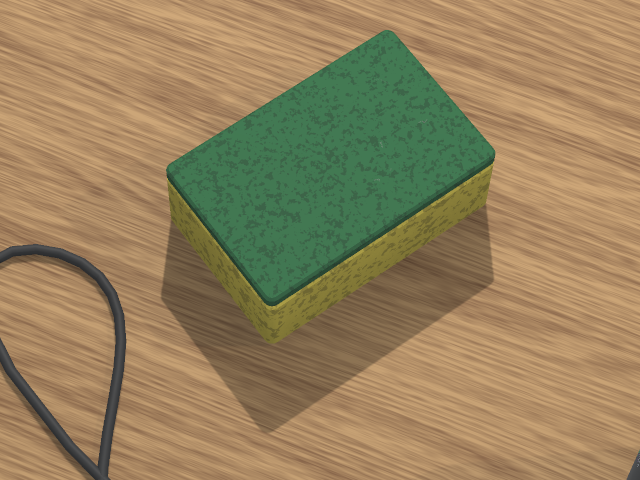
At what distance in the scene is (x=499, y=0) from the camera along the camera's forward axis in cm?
84.4

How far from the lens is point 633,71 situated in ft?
2.725

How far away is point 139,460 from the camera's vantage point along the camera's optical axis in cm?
75.8

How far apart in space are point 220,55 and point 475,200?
4.68 inches

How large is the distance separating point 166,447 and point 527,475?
5.08 inches

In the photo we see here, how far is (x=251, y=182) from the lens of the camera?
0.761m

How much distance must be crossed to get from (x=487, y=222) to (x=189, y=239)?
112 mm

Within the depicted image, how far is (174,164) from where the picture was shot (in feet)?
2.505

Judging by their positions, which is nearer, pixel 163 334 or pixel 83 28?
pixel 163 334

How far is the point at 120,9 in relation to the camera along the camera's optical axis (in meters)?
0.839

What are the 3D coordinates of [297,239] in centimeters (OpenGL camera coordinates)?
(-0.8, 0.0, -75.2)

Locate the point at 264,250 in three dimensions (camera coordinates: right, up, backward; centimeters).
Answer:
(-2.0, -0.4, -74.9)

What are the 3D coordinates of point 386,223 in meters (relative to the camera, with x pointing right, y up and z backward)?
(0.024, 0.006, -0.755)

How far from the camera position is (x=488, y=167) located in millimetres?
774

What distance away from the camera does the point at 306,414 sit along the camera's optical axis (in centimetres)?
76.6

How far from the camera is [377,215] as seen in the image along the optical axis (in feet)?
2.481

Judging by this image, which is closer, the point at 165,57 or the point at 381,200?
the point at 381,200

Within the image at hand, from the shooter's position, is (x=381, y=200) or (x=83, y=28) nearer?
(x=381, y=200)

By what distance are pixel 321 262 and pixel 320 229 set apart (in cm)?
1.3

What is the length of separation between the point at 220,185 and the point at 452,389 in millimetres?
112

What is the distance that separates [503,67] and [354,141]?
91 mm
